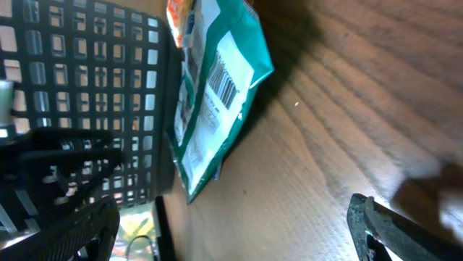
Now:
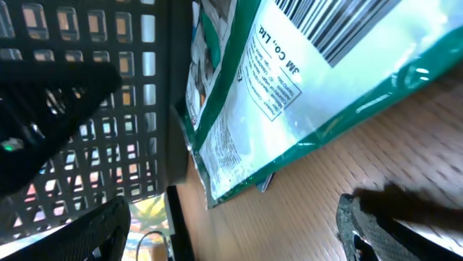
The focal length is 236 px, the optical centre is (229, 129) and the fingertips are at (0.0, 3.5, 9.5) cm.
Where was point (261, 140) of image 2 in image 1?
[210, 144]
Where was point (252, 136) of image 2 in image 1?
[206, 143]
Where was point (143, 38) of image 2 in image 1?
[147, 84]
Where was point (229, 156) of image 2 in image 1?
[197, 157]
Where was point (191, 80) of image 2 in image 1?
[178, 112]
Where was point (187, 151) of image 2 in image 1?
[173, 165]
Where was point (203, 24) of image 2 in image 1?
[185, 79]
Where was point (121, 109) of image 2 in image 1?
[129, 132]
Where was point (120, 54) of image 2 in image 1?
[131, 94]
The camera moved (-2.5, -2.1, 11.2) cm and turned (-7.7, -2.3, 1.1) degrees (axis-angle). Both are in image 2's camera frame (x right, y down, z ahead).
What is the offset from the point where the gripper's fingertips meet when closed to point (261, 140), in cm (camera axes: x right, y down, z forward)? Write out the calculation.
Same point in image 1: (210, 144)
Lens distortion: small
Without the rotation = (210, 144) rotated by (7.7, 2.3, -1.1) degrees = (220, 113)
Parallax in x = 220 - 261 = -41 px
Pixels from centre = 220 - 229 = -9 px
Depth = (focal length * move right - pixels from centre * move ahead) / parallax = (236 * (-2.5) - (-9) * 11.2) / (-41) = (-590 - (-100.8)) / (-41) = -489.2 / (-41) = 11.9 cm
Right of the camera = (x - centre x) * depth / focal length = (261 - 229) * 11.9 / 236 = 1.6 cm
Down from the camera = (y - centre y) * depth / focal length = (140 - 129) * 11.9 / 236 = 0.6 cm
Offset = (right, down, depth) - fingertips = (1.6, 0.6, 11.9) - (0.0, 3.5, 9.5) = (1.6, -2.9, 2.4) cm
Would the fingertips close on that exact spot? no
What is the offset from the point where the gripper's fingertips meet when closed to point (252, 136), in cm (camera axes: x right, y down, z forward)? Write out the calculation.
Same point in image 1: (206, 143)
Lens distortion: small
Without the rotation = (206, 143) rotated by (7.7, 2.3, -1.1) degrees = (215, 112)
Parallax in x = 215 - 252 = -37 px
Pixels from centre = 215 - 229 = -14 px
Depth = (focal length * move right - pixels from centre * move ahead) / parallax = (236 * (-2.5) - (-14) * 11.2) / (-37) = (-590 - (-156.8)) / (-37) = -433.2 / (-37) = 11.7 cm
Right of the camera = (x - centre x) * depth / focal length = (252 - 229) * 11.7 / 236 = 1.1 cm
Down from the camera = (y - centre y) * depth / focal length = (136 - 129) * 11.7 / 236 = 0.3 cm
Offset = (right, down, depth) - fingertips = (1.1, 0.3, 11.7) - (0.0, 3.5, 9.5) = (1.1, -3.2, 2.2) cm
Would the fingertips close on that exact spot? no
